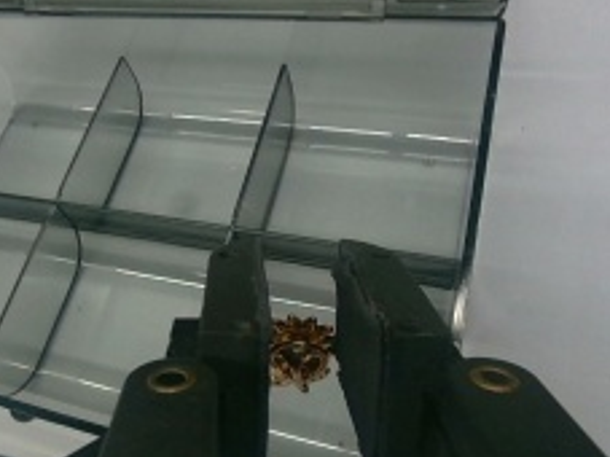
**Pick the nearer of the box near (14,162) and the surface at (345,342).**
the surface at (345,342)

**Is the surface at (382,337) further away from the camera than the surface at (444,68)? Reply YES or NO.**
NO

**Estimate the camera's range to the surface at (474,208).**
131 mm

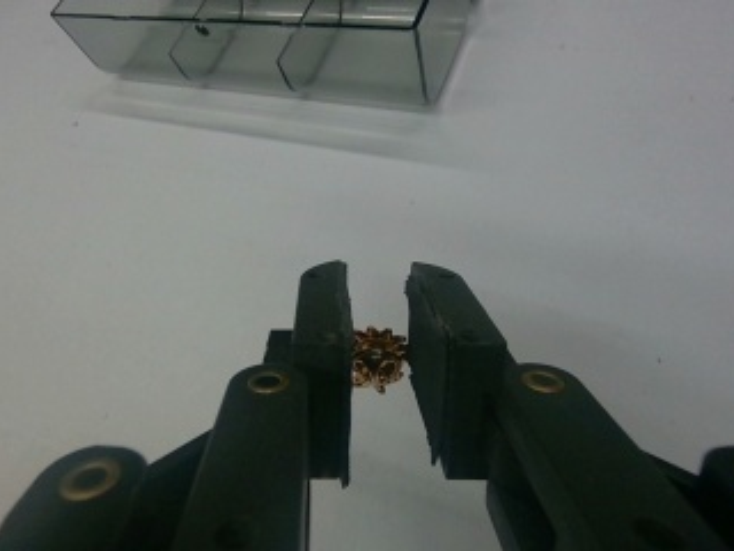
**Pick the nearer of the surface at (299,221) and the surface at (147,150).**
the surface at (299,221)

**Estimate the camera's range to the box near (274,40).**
190 mm

